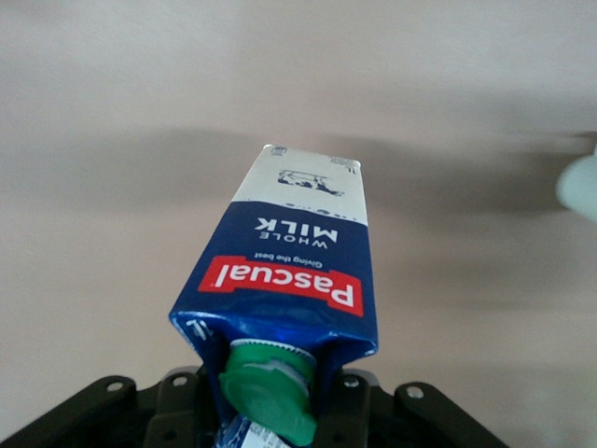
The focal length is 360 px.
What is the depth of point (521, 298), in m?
0.543
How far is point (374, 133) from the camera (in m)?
0.434
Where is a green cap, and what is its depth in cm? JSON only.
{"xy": [266, 388], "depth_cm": 10.8}
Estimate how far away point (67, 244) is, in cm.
48.9
